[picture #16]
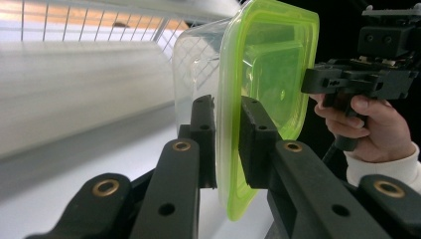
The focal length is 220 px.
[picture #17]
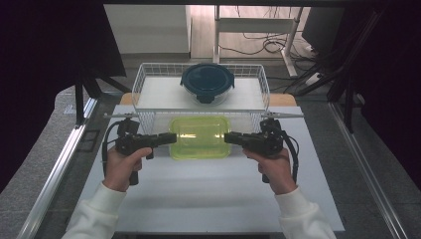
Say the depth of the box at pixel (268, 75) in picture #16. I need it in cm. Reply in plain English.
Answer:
It's 18.6 cm away.
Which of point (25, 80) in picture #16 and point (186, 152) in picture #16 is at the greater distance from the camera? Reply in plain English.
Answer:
It's point (25, 80) in picture #16.
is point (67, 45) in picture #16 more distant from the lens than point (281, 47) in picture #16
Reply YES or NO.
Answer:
YES
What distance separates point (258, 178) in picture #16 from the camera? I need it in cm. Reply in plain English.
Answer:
Around 8.9 cm.
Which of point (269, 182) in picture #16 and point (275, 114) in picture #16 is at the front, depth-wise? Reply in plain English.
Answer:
That's point (269, 182) in picture #16.
